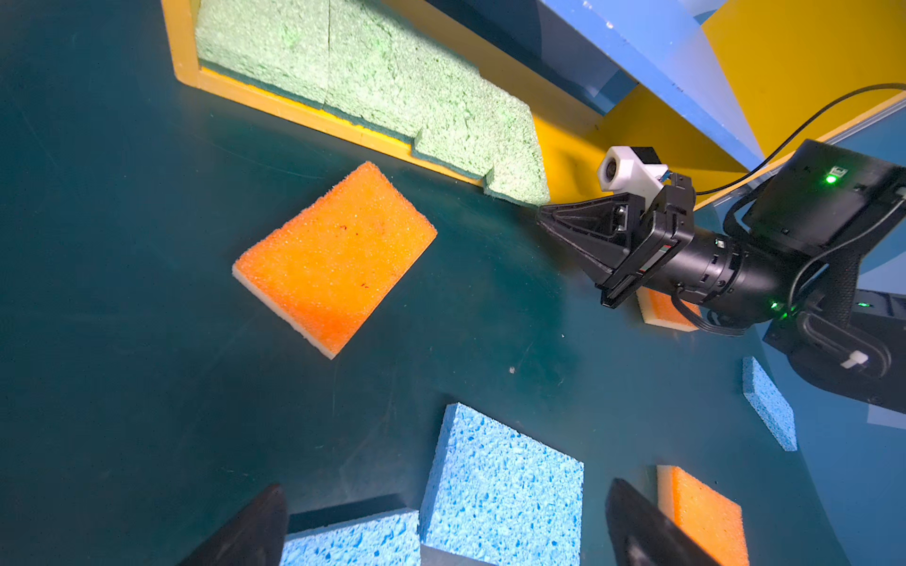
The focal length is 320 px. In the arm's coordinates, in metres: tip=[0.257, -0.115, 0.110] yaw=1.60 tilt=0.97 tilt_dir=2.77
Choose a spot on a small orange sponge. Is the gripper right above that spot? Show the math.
Small orange sponge: pixel (322, 270)
Where the gripper would land: (351, 473)
Error right in the image ≈ -0.033 m
Error up in the image ≈ 0.098 m
Image right, in the arm's axes = (cos(yaw), sin(yaw)) = (cos(1.60), sin(1.60)) = (-0.029, 1.000)
Image up, in the arm's axes = (-sin(yaw), cos(yaw)) = (-1.000, -0.029)
Move = error right · image right + error up · image up = -0.033 · (-0.029, 1.000) + 0.098 · (-1.000, -0.029) = (-0.097, -0.036) m
Target = tip + move = (0.257, -0.115) + (-0.097, -0.036) = (0.160, -0.151) m
Length of the move = √((-0.097)² + (-0.036)²) = 0.103 m
Lined up (within 0.02 m)? 0.103 ≥ 0.02, so no
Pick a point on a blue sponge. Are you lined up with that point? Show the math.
Blue sponge: pixel (501, 505)
Where the gripper would land: (351, 473)
Error right in the image ≈ 0.092 m
Error up in the image ≈ -0.020 m
Image right, in the arm's axes = (cos(yaw), sin(yaw)) = (cos(1.60), sin(1.60)) = (-0.029, 1.000)
Image up, in the arm's axes = (-sin(yaw), cos(yaw)) = (-1.000, -0.029)
Move = error right · image right + error up · image up = 0.092 · (-0.029, 1.000) + (-0.020) · (-1.000, -0.029) = (0.017, 0.093) m
Target = tip + move = (0.257, -0.115) + (0.017, 0.093) = (0.274, -0.022) m
Length of the move = √(0.017² + 0.093²) = 0.095 m
Lined up (within 0.02 m)? 0.095 ≥ 0.02, so no
